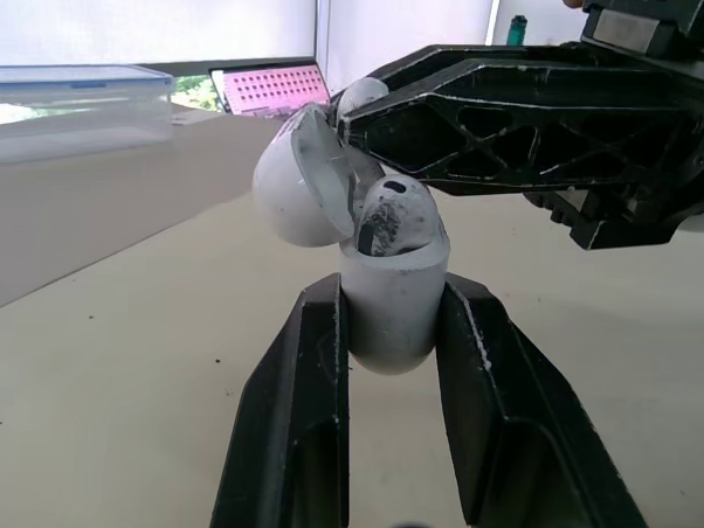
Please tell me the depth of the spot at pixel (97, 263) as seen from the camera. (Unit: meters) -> Roughly 0.263 meters.
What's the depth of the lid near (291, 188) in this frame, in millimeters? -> Maybe 72 millimeters.
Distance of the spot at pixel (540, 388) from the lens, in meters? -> Roughly 0.065 meters.
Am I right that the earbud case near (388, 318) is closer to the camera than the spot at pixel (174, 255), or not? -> Yes.
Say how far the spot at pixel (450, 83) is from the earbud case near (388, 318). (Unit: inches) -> About 1.8 inches apart.
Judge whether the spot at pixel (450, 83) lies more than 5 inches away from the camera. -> No.
